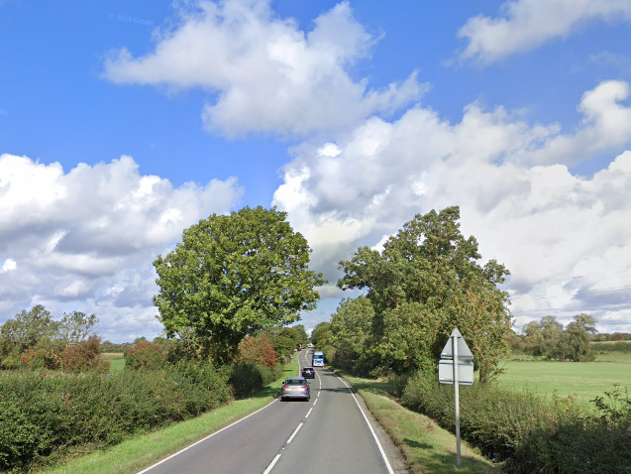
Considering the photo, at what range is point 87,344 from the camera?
138 ft

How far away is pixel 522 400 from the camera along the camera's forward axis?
1345cm

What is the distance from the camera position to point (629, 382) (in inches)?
2223

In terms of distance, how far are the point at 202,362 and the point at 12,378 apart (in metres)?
17.8

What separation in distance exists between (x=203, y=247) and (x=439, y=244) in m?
17.4

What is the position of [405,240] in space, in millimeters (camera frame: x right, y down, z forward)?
(7289, 314, 35030)

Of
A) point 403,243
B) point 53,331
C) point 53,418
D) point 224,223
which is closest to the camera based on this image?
point 53,418

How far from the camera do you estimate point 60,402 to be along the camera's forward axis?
41.1 ft

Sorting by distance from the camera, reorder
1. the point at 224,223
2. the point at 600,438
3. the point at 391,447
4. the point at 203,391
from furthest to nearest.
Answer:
1. the point at 224,223
2. the point at 203,391
3. the point at 391,447
4. the point at 600,438

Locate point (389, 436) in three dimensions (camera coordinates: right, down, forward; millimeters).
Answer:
(2869, 7733, 16720)

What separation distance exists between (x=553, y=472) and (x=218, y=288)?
67.4 ft

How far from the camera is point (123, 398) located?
50.9 feet

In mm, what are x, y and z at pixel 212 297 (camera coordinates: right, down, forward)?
(-6432, 3826, 26898)

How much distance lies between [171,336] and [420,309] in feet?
54.0

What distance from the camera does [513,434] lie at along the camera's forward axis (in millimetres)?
12550

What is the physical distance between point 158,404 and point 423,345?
52.2 ft

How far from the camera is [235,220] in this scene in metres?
29.1

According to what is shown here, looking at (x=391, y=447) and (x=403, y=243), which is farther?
(x=403, y=243)

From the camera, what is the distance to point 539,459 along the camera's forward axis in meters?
10.5

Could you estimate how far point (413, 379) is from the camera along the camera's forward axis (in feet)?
89.3

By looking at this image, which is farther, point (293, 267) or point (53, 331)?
point (53, 331)

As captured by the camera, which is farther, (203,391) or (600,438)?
(203,391)

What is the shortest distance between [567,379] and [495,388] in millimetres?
53743
